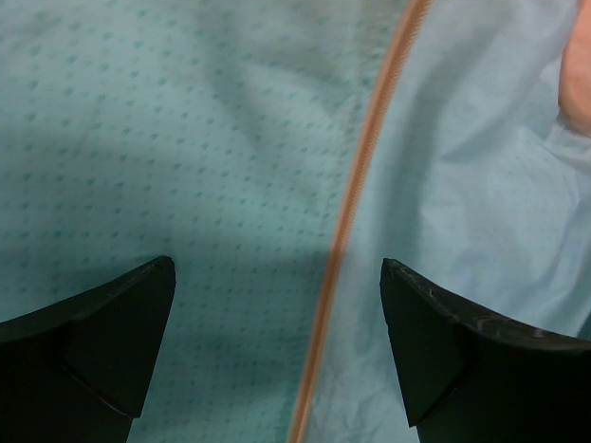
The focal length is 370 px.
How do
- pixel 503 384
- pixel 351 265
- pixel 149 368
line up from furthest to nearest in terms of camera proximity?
pixel 351 265
pixel 149 368
pixel 503 384

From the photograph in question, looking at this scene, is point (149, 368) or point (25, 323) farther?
point (149, 368)

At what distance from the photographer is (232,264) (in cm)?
16.0

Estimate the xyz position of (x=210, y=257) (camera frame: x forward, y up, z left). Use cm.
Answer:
(15.6, -1.5, 3.6)

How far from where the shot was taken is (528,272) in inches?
9.41

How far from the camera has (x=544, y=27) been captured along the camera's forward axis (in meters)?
0.20

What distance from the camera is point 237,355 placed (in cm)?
17.1

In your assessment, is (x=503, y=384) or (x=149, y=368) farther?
(x=149, y=368)

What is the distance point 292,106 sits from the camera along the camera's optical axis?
6.07 inches

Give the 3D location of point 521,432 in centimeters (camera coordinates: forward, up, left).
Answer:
(6.3, -3.6, -3.8)

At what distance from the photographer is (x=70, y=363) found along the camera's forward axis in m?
0.08

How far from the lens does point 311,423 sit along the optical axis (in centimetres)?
20.3

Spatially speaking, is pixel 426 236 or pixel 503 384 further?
pixel 426 236

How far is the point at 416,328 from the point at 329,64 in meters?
0.11

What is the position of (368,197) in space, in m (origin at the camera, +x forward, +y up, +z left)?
(0.180, 0.011, -0.035)

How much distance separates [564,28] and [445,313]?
0.654 feet

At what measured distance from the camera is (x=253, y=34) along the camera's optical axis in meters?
0.14

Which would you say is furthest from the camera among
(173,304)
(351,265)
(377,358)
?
(377,358)

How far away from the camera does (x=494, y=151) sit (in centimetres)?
20.5

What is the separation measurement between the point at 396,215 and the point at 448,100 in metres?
0.06

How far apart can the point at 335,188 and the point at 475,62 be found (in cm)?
9.6

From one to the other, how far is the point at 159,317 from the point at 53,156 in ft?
0.22

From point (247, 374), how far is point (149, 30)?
15.0 cm
